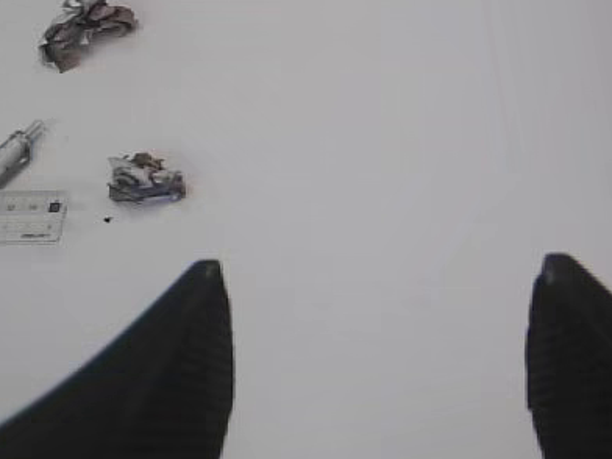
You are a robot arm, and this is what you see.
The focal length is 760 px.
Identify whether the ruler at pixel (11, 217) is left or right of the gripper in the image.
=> left
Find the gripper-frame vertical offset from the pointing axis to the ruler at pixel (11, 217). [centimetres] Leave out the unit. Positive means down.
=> 12.1
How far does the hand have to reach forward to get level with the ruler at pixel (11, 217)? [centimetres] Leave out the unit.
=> 21.9
